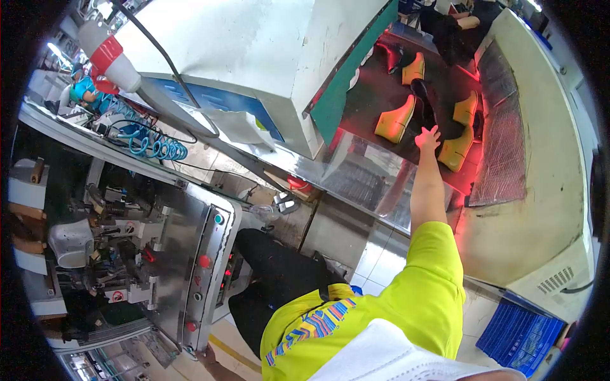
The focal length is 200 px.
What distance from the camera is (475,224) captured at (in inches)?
17.65

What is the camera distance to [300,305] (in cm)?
44.5

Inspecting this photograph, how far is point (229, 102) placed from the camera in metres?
0.542

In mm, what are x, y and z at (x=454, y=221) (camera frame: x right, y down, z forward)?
(565, 109, 591)

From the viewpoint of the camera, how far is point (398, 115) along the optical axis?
2.116 ft

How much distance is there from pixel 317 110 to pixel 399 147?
1.244 ft

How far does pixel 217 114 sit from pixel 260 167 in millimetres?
328

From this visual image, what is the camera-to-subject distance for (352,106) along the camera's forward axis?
2.400 ft

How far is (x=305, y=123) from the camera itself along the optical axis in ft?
1.478

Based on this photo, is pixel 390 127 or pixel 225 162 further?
pixel 225 162

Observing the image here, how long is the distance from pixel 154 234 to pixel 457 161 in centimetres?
129.7

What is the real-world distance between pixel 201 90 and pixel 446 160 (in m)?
0.906

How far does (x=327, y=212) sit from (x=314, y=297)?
92.1 centimetres

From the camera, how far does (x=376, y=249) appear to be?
4.299 ft

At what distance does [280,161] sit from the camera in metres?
0.743

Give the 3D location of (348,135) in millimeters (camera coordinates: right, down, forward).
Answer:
(214, -307, 995)

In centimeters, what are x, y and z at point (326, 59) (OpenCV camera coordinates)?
(4.2, -30.0, 36.2)

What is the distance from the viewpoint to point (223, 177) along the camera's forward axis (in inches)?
60.65

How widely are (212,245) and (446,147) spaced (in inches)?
35.45
